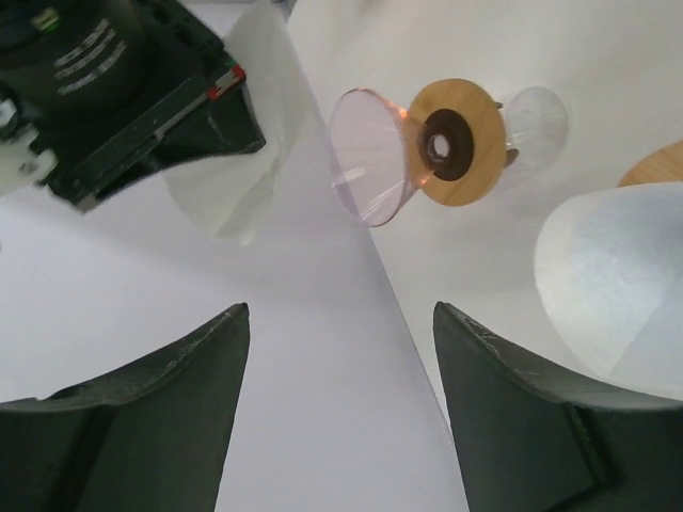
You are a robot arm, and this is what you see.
In the direction the gripper is pointing, how far off is the white paper coffee filter @ x=610, y=244?
A. 38 millimetres B. 78 millimetres C. 157 millimetres D. 19 millimetres
B
The white paper coffee filter @ x=610, y=244 sideways from the fingers: how far?
A. left 157 millimetres B. right 157 millimetres
B
